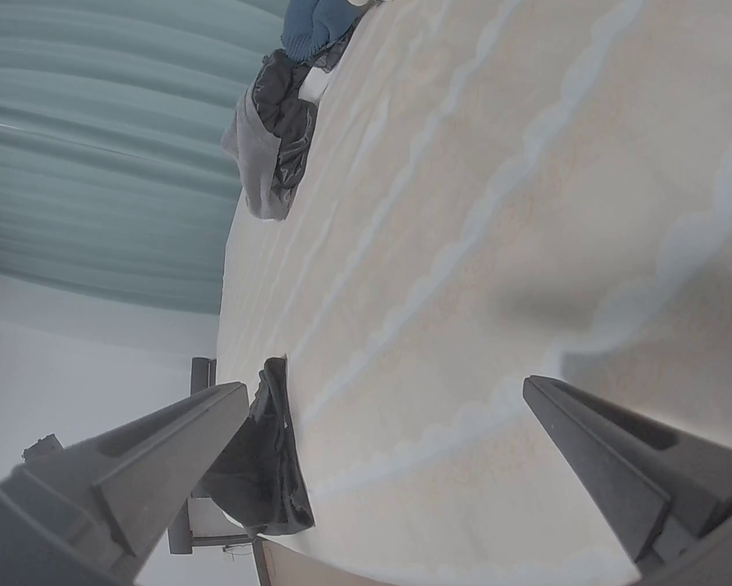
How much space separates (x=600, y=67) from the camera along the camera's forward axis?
76 millimetres

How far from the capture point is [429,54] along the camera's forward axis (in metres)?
0.172

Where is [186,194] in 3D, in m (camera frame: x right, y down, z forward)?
(-1.149, -0.584, 1.657)

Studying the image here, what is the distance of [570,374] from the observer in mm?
95

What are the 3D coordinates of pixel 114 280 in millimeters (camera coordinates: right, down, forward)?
(-2074, -17, 2057)

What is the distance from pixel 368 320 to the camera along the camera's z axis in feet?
0.725

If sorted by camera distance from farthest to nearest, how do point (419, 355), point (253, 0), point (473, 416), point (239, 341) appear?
point (253, 0)
point (239, 341)
point (419, 355)
point (473, 416)

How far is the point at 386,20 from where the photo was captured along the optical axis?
23.8 cm

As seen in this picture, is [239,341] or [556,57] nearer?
[556,57]

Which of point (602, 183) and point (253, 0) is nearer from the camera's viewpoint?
point (602, 183)

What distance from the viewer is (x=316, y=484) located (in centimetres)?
27.9

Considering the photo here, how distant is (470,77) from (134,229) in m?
2.363

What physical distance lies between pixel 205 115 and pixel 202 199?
581 mm

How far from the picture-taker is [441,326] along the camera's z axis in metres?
0.155

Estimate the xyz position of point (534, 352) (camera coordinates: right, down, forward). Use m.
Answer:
(0.066, 0.025, 0.108)

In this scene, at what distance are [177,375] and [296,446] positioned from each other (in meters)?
2.667

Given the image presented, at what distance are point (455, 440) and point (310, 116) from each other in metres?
0.458

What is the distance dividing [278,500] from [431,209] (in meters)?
0.396

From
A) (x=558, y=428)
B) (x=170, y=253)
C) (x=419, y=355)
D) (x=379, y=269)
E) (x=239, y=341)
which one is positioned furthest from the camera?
(x=170, y=253)

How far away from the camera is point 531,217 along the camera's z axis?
0.365 ft

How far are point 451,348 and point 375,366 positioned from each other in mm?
73

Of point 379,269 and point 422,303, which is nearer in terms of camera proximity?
point 422,303

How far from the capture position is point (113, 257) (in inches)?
73.99
